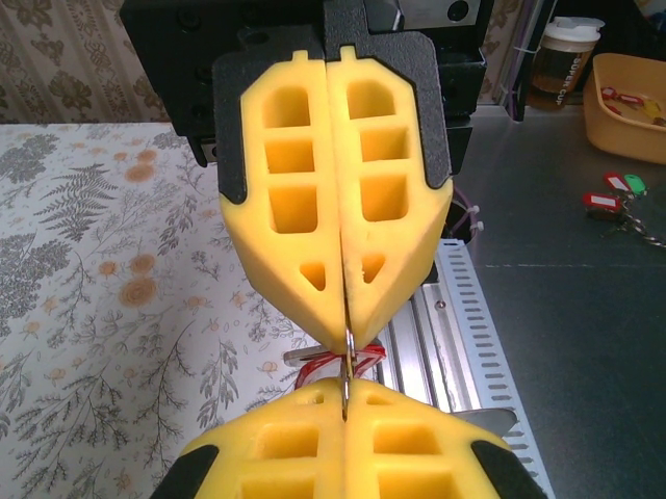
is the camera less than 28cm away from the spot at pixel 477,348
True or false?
False.
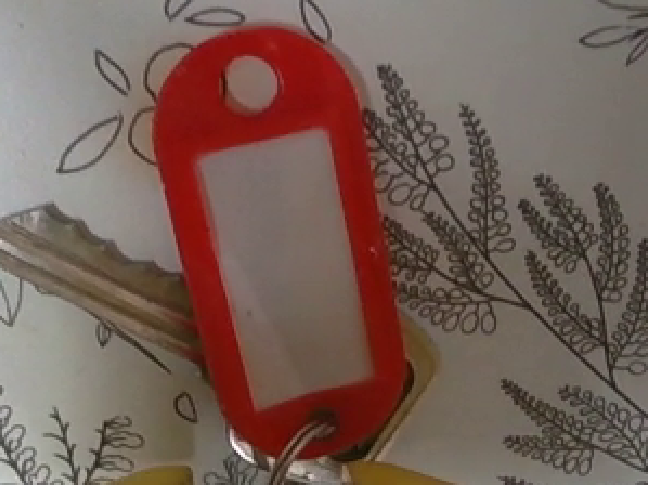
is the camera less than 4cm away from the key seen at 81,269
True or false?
False.
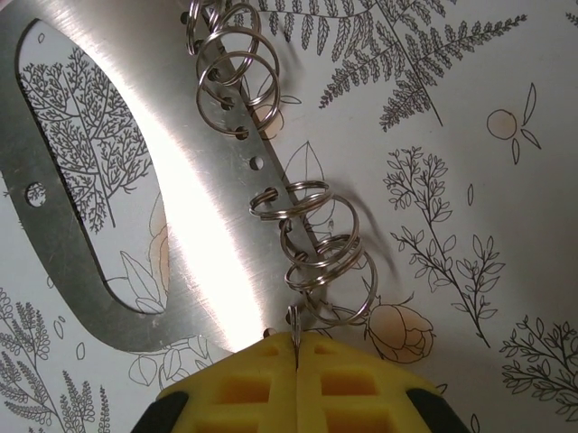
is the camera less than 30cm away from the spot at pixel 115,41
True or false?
True.
